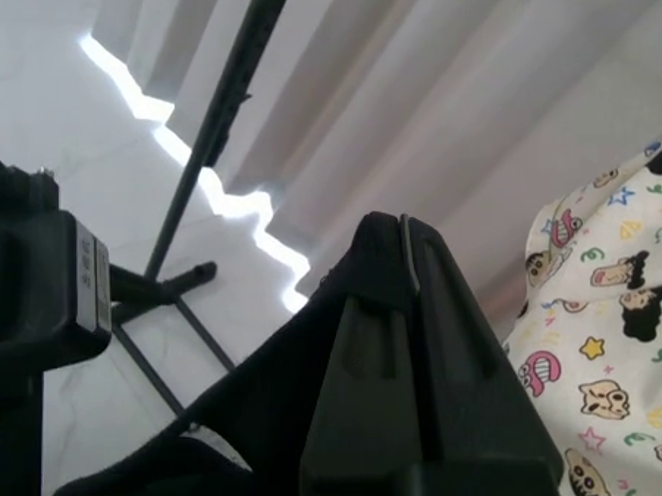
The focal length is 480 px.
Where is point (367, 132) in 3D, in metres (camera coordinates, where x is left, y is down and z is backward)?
(-0.082, -0.254, -1.041)

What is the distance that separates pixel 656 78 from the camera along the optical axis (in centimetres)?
66.7

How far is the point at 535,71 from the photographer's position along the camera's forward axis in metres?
0.775

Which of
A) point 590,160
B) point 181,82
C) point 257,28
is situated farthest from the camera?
point 181,82

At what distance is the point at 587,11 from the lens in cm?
69.5

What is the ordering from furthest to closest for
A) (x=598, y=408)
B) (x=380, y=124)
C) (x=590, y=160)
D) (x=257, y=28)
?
(x=380, y=124) → (x=590, y=160) → (x=257, y=28) → (x=598, y=408)

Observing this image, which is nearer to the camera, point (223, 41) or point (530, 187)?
point (530, 187)

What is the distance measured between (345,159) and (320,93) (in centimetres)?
15.9

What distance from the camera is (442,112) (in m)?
0.910

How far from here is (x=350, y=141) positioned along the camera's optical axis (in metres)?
1.080

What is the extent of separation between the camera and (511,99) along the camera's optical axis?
2.676ft

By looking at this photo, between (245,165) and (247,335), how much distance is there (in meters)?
0.485

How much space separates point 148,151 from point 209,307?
1.534 ft

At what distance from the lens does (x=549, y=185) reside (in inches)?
32.44

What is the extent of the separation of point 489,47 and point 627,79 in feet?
0.764

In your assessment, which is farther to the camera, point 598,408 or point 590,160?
point 590,160

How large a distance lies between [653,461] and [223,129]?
63.8 cm

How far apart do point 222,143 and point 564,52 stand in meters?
0.561

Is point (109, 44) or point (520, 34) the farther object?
point (109, 44)

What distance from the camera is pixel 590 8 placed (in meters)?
0.691

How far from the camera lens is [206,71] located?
4.189ft

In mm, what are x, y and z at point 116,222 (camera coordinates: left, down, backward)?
(493, -60, -1124)

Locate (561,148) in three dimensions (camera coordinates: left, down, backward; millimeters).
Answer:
(-397, -171, -790)
